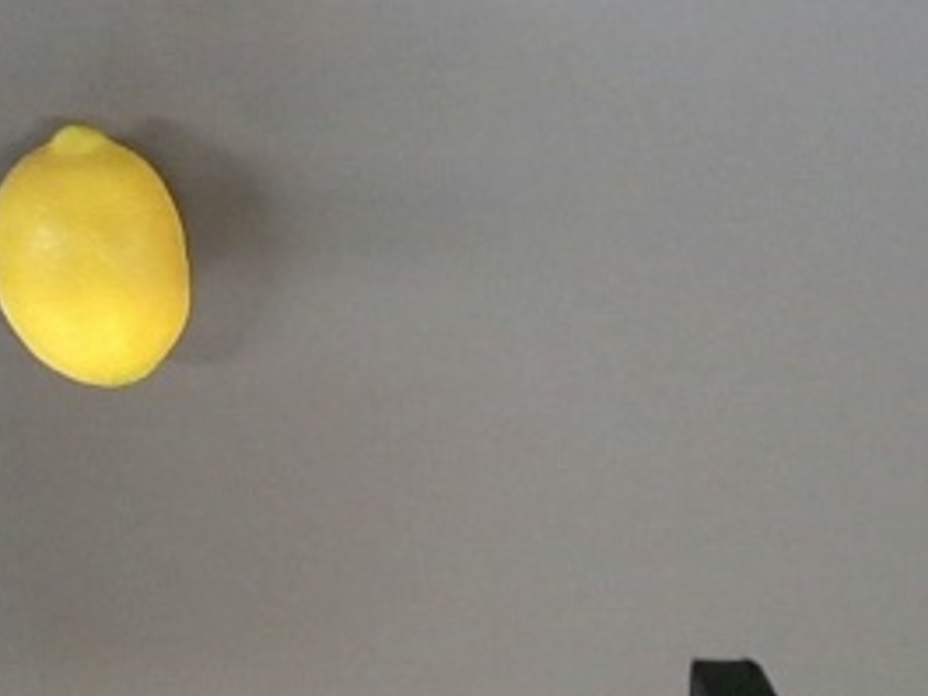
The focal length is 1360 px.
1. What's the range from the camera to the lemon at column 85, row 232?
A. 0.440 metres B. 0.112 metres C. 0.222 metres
A
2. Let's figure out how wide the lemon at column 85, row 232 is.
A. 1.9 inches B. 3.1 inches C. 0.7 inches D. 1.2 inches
B
